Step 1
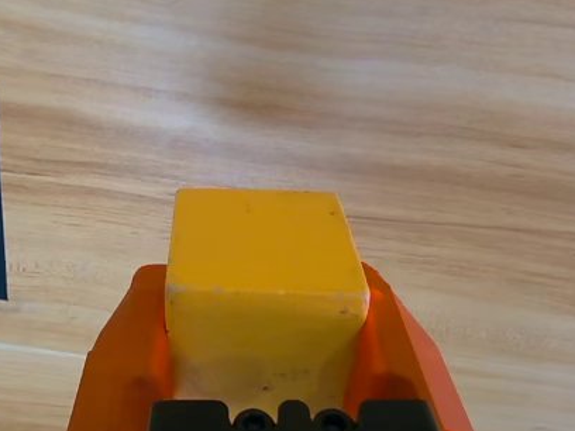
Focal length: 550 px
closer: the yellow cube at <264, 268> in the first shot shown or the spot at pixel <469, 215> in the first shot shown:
yellow cube at <264, 268> in the first shot shown
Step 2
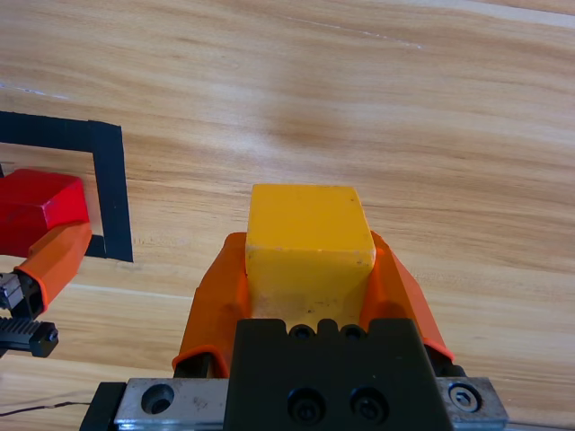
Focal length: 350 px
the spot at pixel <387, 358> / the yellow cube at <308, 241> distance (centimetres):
5
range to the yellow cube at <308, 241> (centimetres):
11
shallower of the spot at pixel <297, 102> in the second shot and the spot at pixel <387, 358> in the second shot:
spot at pixel <387, 358> in the second shot
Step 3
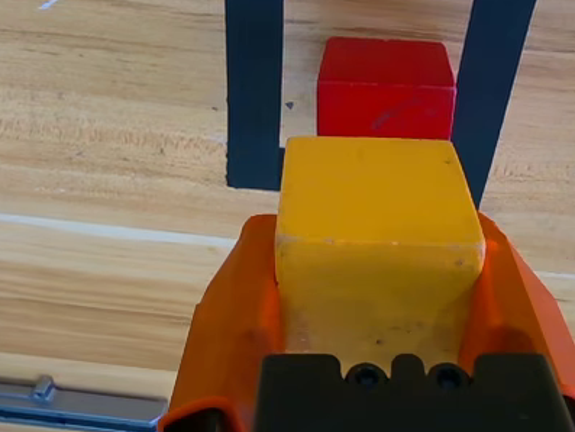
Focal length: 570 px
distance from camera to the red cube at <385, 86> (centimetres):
16
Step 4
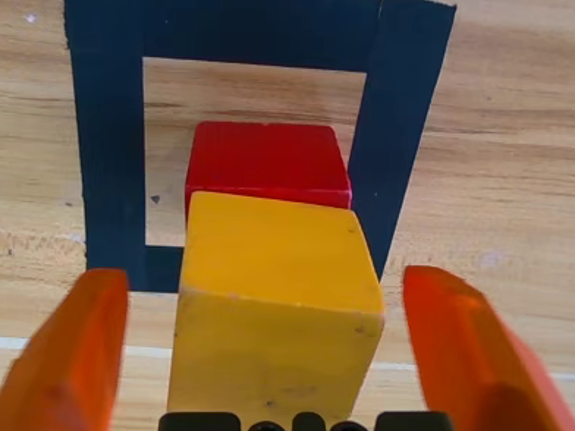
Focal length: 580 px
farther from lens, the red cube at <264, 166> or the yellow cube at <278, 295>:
red cube
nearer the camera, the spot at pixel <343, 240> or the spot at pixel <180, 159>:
spot at pixel <343, 240>
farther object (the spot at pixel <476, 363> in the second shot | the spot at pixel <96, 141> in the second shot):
spot at pixel <476, 363> in the second shot
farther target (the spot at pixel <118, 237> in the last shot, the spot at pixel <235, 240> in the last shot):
spot at pixel <118, 237> in the last shot
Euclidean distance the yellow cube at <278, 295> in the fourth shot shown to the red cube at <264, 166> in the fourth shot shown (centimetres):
5
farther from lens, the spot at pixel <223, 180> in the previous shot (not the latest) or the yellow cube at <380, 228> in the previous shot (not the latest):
spot at pixel <223, 180> in the previous shot (not the latest)
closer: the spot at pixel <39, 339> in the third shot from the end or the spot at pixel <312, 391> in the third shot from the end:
spot at pixel <312, 391> in the third shot from the end
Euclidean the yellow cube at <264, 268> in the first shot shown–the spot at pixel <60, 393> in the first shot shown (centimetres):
21
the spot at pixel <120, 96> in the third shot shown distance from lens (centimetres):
22
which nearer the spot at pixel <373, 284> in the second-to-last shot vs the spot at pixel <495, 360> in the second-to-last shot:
spot at pixel <495, 360> in the second-to-last shot
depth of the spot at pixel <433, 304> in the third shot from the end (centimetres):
28
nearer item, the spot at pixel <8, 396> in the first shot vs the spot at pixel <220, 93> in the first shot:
spot at pixel <220, 93> in the first shot
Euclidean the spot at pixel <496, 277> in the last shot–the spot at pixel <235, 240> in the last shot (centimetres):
12
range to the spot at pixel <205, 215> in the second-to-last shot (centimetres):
24
